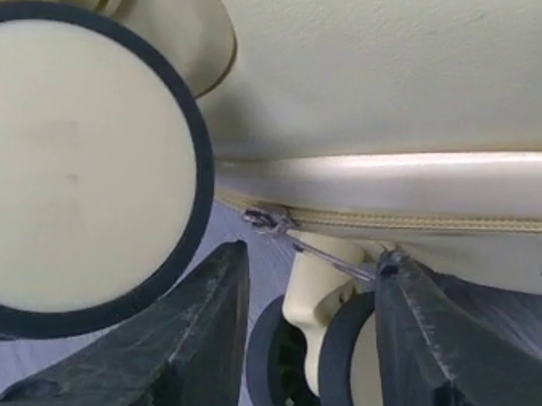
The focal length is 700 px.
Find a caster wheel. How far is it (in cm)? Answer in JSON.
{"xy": [34, 176], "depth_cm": 11.4}
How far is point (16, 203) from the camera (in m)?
0.11
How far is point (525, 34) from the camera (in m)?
0.11
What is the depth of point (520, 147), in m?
0.14
